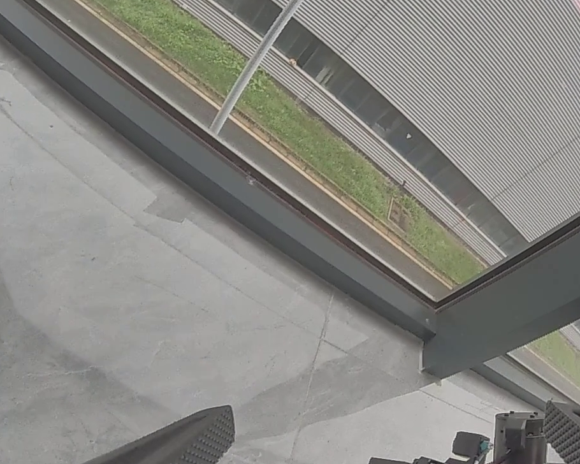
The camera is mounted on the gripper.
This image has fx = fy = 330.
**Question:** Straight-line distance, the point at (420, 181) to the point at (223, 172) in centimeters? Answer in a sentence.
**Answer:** They're about 35.2 cm apart.

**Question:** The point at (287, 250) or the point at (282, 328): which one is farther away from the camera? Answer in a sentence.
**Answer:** The point at (287, 250) is the more distant one.

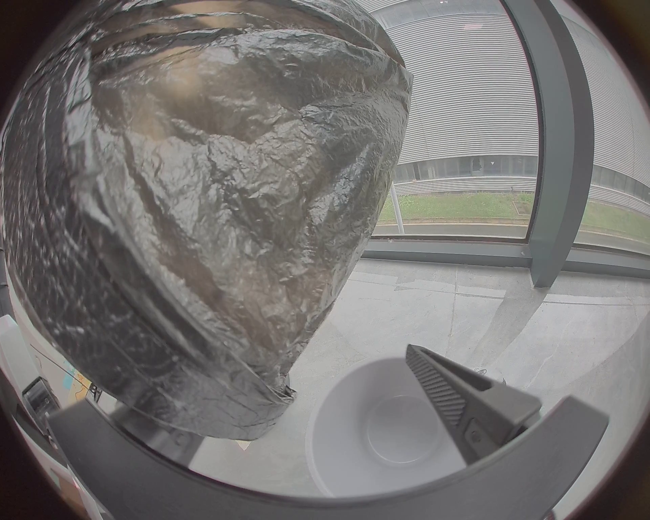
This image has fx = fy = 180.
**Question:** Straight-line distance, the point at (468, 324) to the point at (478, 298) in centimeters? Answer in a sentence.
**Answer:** They're about 8.5 cm apart.

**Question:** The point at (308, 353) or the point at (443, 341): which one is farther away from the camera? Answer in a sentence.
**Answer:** The point at (308, 353) is the more distant one.

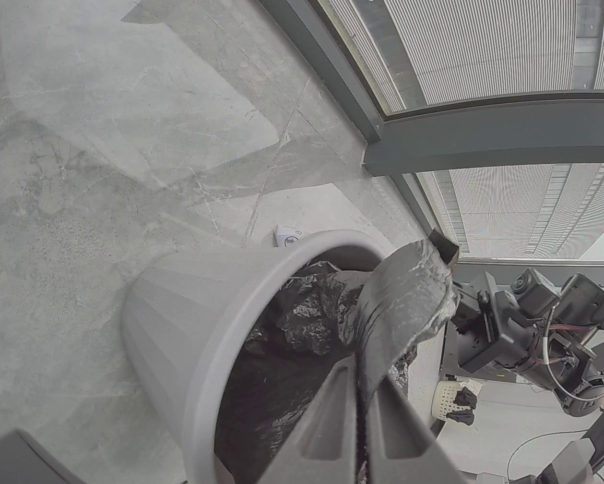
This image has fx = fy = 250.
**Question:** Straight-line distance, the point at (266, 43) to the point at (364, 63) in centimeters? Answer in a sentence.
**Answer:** They're about 24.7 cm apart.

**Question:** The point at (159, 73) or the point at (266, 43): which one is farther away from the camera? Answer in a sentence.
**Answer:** The point at (266, 43) is the more distant one.

